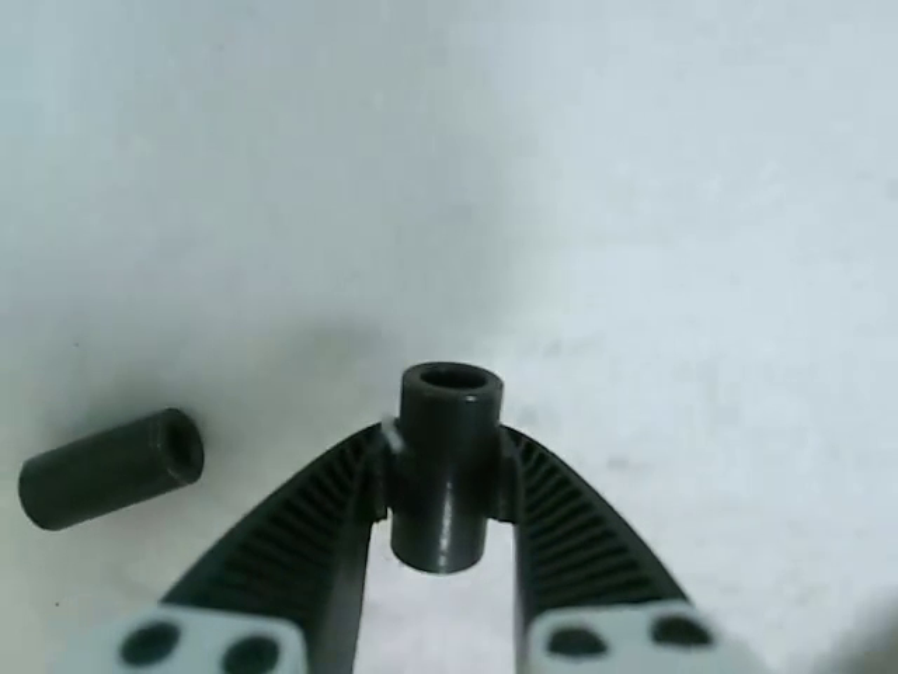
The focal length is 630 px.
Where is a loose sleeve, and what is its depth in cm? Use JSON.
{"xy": [114, 466], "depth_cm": 12.6}
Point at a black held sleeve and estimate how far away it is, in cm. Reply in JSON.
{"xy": [449, 483], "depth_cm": 11.2}
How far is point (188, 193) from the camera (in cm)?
12.4
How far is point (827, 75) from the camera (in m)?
0.116
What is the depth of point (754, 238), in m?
0.125
